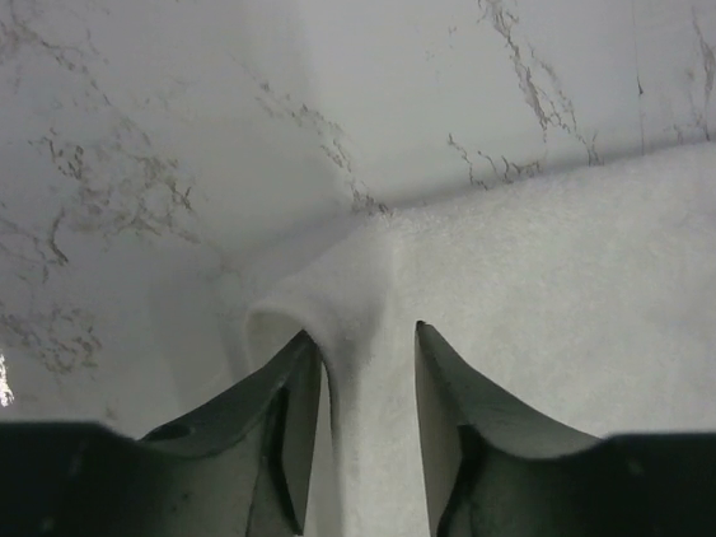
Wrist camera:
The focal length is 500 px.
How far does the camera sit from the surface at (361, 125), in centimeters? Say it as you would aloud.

Eighteen centimetres.

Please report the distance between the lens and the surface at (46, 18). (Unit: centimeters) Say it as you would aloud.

Thirteen centimetres.

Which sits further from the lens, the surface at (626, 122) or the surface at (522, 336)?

The surface at (626, 122).

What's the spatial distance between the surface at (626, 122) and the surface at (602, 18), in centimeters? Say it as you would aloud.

Five centimetres.

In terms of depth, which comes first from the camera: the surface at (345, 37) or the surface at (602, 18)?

The surface at (345, 37).

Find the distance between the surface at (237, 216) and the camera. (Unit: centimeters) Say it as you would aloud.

Sixteen centimetres.

